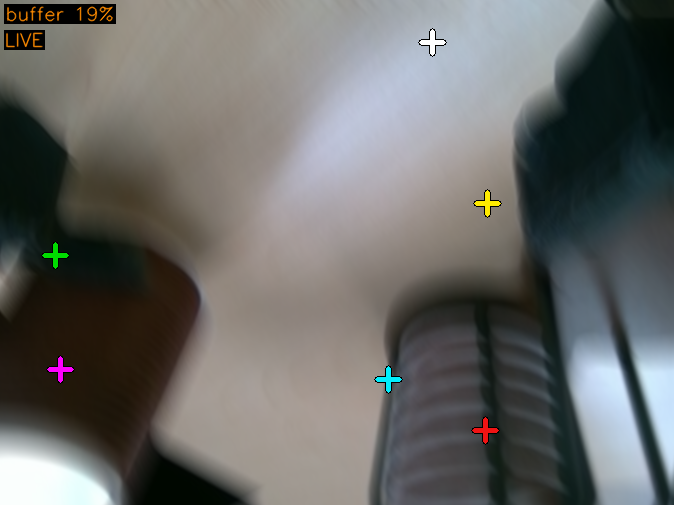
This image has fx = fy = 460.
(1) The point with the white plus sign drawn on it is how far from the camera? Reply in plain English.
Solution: Seen from the camera, the point with the white plus sign drawn on it lies at a depth of 6.6 in.
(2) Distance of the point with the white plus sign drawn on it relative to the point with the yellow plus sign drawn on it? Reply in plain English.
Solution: The point with the yellow plus sign drawn on it and the point with the white plus sign drawn on it sit about 3.0 in from each other.
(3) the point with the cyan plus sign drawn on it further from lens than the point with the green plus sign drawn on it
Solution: yes
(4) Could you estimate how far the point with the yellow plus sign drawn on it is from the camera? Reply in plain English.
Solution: The distance between the lens and the point with the yellow plus sign drawn on it is 8.3 in.
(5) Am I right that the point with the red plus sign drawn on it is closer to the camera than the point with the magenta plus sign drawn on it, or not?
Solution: no
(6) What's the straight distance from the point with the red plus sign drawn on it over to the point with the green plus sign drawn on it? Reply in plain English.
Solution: Taking depth into account, the point with the red plus sign drawn on it and the point with the green plus sign drawn on it are 7.3 in apart.
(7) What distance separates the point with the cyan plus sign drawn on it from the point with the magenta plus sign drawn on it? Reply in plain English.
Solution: Measured point to point, the point with the cyan plus sign drawn on it and the point with the magenta plus sign drawn on it are 8.6 in apart.
